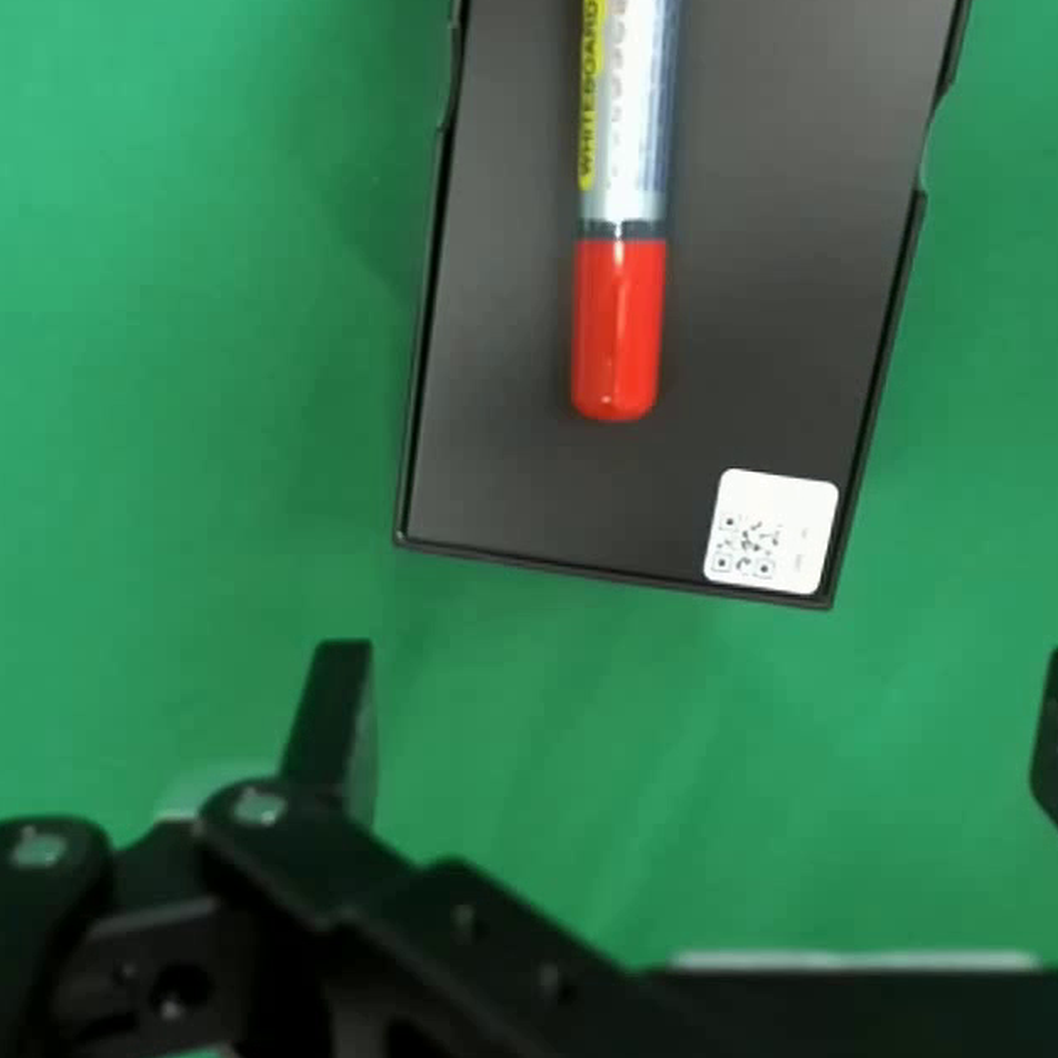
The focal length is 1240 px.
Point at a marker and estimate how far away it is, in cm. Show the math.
Position in the image: (607, 319)
Opposite edges: (577, 173), (666, 179)
Apparent size = √((666 − 577)² + (179 − 173)²) = 89 px
Actual size ≈ 1.7 cm
Depth = focal length × actual size ÷ apparent size = 1240 × 1.7 ÷ 89 = 23.7 cm
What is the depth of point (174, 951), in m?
0.112
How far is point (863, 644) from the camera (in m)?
0.355
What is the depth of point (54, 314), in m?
0.350
